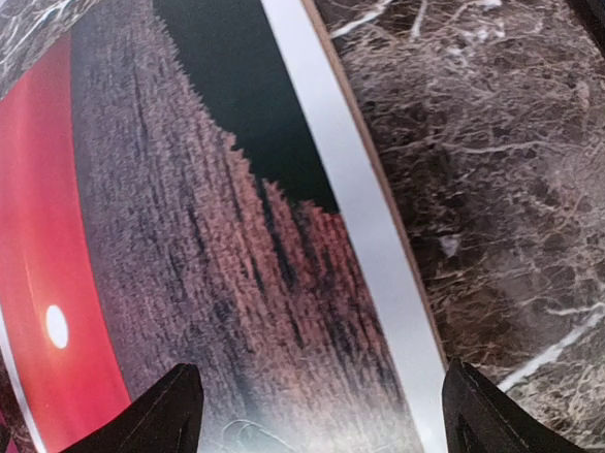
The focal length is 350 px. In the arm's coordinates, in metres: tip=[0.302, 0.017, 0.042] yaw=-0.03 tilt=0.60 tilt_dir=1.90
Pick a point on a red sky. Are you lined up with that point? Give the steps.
Red sky: pixel (72, 383)
Where the gripper would land, going straight down: (342, 355)
Gap right in the image ≈ -0.163 m
Gap up in the image ≈ -0.046 m
Image right, in the arm's axes = (cos(yaw), sin(yaw)) = (cos(-0.03), sin(-0.03)) = (1.000, -0.030)
Image up, in the arm's axes = (-sin(yaw), cos(yaw)) = (0.030, 1.000)
Move = gap right * image right + gap up * image up = -0.163 * (1.000, -0.030) + (-0.046) * (0.030, 1.000) = (-0.164, -0.041) m
New position = tip + move = (0.302, 0.017) + (-0.164, -0.041) = (0.138, -0.024) m
Length of the move = sqrt((-0.164)^2 + (-0.041)^2) = 0.169 m
Lined up (within 0.02 m)? 0.169 >= 0.02, so no
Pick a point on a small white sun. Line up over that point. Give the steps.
Small white sun: pixel (56, 321)
Where the gripper would land, going straight down: (342, 355)
Gap right in the image ≈ -0.173 m
Gap up in the image ≈ -0.008 m, after correcting for the viewing angle (in raw pixels, the point is above the landing spot)
Image right, in the arm's axes = (cos(yaw), sin(yaw)) = (cos(-0.03), sin(-0.03)) = (1.000, -0.030)
Image up, in the arm's axes = (-sin(yaw), cos(yaw)) = (0.030, 1.000)
Move = gap right * image right + gap up * image up = -0.173 * (1.000, -0.030) + (-0.008) * (0.030, 1.000) = (-0.173, -0.003) m
New position = tip + move = (0.302, 0.017) + (-0.173, -0.003) = (0.129, 0.014) m
Length of the move = sqrt((-0.173)^2 + (-0.003)^2) = 0.173 m
Lined up before the move (within 0.02 m)? 0.173 >= 0.02, so no
